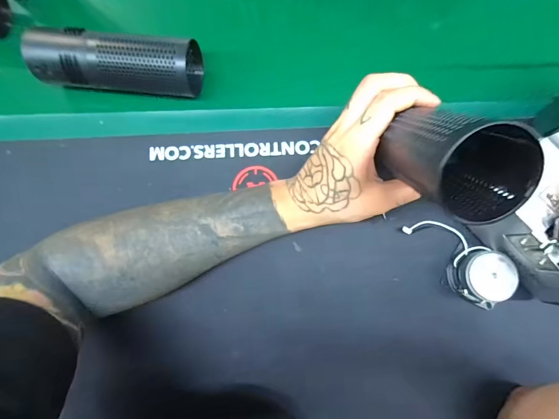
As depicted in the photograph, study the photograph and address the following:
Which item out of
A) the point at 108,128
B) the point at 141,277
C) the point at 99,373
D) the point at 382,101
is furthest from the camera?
the point at 108,128

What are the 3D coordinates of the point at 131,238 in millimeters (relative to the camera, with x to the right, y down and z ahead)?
(-119, 23, 254)

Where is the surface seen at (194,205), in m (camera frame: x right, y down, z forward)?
(-0.074, -0.003, 0.274)

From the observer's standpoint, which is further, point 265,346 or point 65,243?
point 265,346

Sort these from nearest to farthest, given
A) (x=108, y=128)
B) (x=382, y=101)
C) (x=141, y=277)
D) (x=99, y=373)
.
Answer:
(x=382, y=101) → (x=141, y=277) → (x=99, y=373) → (x=108, y=128)

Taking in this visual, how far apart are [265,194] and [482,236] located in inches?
8.29

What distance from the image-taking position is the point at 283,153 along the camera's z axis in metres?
0.330

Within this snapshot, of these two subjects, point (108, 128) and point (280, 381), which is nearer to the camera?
point (280, 381)

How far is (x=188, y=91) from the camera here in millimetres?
323

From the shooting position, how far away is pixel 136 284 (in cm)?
25.8

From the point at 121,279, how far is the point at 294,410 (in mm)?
199

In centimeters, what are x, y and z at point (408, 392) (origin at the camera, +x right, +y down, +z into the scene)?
(12.6, 17.9, 30.8)

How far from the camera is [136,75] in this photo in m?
0.318

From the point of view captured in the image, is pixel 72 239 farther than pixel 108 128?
No

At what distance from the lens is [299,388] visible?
305 millimetres

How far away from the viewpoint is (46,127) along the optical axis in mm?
366

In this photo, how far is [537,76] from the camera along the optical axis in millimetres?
356

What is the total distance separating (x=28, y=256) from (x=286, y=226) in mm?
203

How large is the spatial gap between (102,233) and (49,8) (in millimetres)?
360

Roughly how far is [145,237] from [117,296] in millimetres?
55

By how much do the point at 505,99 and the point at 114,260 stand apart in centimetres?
42.8

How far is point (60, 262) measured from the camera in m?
0.243

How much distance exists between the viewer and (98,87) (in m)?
0.338
